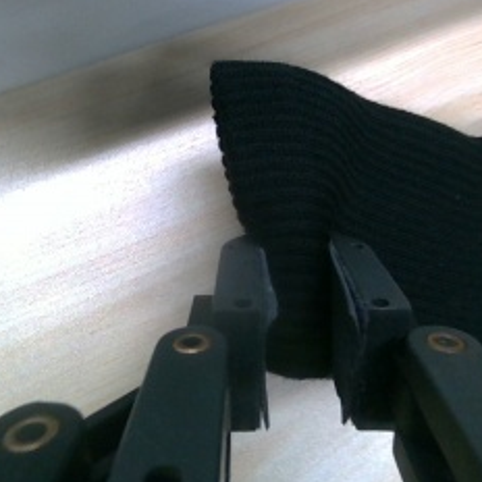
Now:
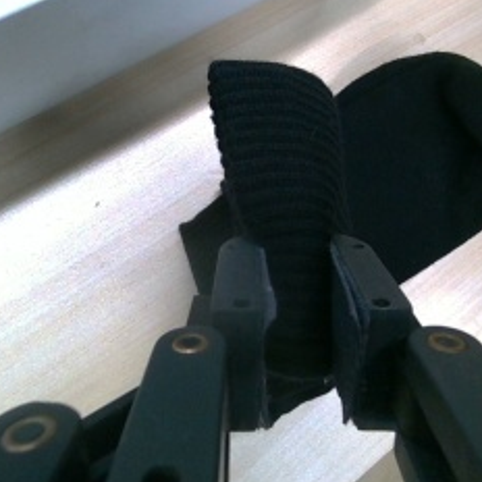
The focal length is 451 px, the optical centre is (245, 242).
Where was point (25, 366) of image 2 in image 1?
hidden
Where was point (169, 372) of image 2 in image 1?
on the gripper
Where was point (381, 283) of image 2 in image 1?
on the gripper
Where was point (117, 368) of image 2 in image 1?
hidden
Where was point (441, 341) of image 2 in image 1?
on the gripper
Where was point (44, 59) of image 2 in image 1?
out of view
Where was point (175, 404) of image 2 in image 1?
on the gripper
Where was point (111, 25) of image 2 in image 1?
out of view
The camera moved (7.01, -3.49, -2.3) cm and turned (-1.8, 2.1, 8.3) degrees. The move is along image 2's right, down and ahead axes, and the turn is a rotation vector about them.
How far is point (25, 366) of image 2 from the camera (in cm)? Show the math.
Match in image 1: hidden, so can't triangulate
Depth by eye ~ 16.6 cm
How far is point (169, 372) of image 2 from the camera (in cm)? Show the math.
Match in image 1: it moves with the camera, so can't triangulate
Depth by eye ~ 6.4 cm
